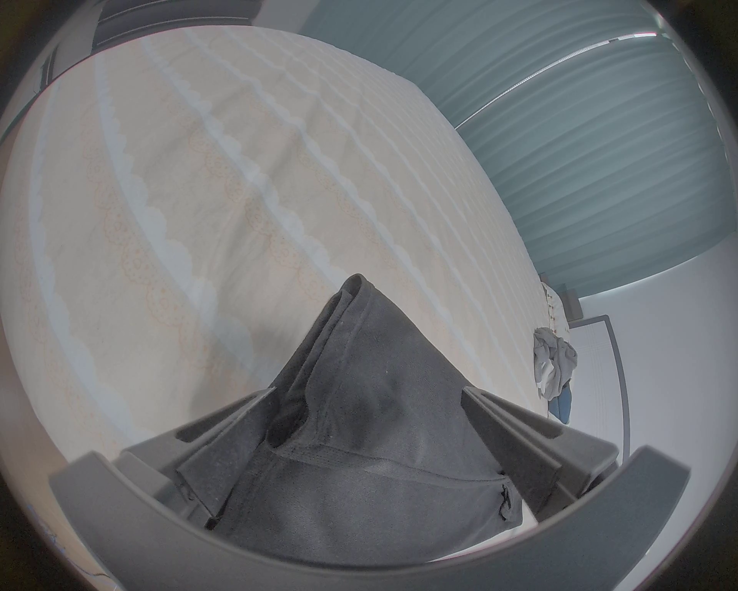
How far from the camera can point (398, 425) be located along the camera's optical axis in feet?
0.414

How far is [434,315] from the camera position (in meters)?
0.206

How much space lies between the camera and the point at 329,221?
153 millimetres

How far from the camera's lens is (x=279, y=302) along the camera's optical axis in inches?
4.50

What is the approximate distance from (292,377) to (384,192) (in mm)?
205

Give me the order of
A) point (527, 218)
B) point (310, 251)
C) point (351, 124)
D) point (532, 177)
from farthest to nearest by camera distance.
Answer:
point (527, 218), point (532, 177), point (351, 124), point (310, 251)

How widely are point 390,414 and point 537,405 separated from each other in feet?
2.148

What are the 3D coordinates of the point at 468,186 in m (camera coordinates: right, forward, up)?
(0.276, 0.470, 0.298)

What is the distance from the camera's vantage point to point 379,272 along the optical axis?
0.566ft

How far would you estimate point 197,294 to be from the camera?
8.6 cm

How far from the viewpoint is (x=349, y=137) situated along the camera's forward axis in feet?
0.669

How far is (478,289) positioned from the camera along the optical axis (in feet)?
0.984

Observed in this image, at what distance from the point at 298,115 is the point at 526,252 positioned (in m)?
1.286

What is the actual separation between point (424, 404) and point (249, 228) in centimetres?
18.5

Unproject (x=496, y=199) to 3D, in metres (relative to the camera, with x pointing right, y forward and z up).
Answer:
(0.611, 0.787, 0.454)

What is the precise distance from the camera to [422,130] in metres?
0.404

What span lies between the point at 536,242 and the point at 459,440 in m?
1.528

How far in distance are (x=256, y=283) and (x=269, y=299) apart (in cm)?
1.3

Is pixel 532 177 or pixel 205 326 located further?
pixel 532 177

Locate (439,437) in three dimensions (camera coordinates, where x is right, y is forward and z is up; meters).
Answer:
(0.063, 0.147, -0.125)

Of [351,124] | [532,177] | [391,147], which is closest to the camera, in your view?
[351,124]

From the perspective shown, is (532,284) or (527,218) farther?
(527,218)

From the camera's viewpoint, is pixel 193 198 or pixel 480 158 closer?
pixel 193 198
